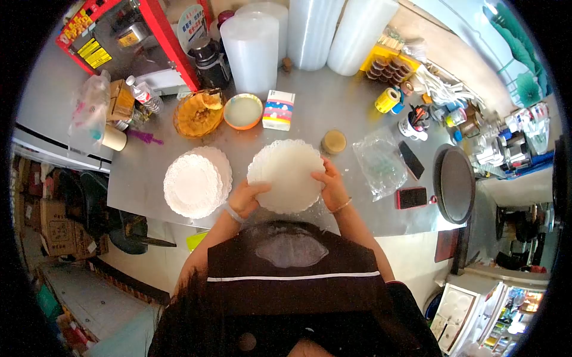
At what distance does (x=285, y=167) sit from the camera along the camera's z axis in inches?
16.01

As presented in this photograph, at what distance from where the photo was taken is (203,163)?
1.594 ft

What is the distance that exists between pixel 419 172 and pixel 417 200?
0.382ft

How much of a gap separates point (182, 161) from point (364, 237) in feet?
1.779

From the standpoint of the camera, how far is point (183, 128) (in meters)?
0.525

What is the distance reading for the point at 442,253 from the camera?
126.5 centimetres

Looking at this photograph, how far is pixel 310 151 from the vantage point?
1.316 ft

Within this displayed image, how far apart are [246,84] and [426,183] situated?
0.766 metres

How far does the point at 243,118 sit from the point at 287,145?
0.941ft

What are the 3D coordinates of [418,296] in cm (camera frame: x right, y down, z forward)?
(139.3, 123.8, 128.2)

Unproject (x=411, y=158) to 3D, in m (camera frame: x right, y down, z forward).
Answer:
(0.488, -0.088, 0.601)

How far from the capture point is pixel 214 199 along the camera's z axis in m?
0.481

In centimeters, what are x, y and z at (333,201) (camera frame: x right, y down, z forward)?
(10.5, 4.8, 41.5)

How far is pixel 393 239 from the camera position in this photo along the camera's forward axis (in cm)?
136.7

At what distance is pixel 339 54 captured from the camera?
1.802 feet

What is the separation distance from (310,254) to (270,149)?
0.742ft

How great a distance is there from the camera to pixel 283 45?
0.532 meters
